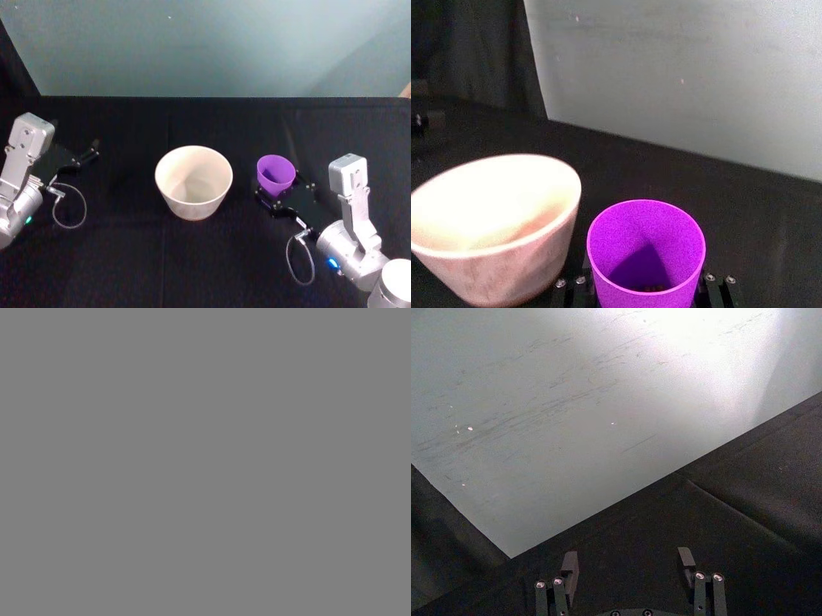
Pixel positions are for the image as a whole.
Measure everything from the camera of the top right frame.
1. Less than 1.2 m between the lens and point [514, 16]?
yes
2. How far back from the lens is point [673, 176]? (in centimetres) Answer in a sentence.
The camera sees point [673, 176] at a depth of 39.1 cm.
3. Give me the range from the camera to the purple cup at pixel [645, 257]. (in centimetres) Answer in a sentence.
Along the camera's viewing axis, the purple cup at pixel [645, 257] is 16.4 cm out.
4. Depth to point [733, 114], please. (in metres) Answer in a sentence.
Point [733, 114] appears at a camera distance of 0.688 m.
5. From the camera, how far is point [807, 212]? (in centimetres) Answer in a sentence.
Point [807, 212] is at a depth of 31.9 cm.
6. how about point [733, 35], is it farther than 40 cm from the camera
yes
